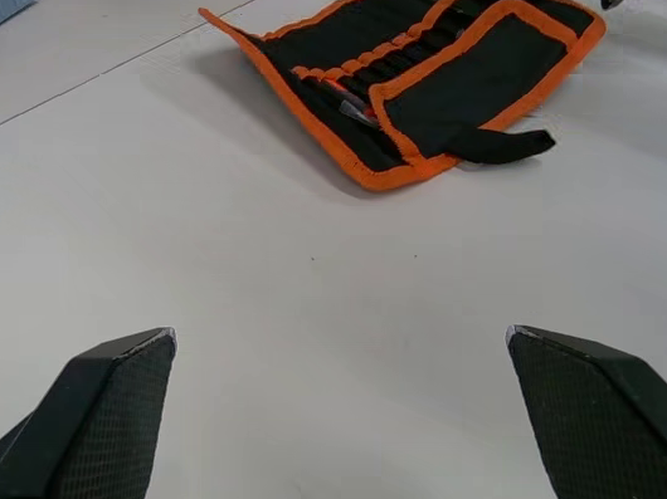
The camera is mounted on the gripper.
the black strap long side (centimetres)	5.3
the black strap width, estimated (centimetres)	1.7
camera-to-black strap distance (centimetres)	25.8
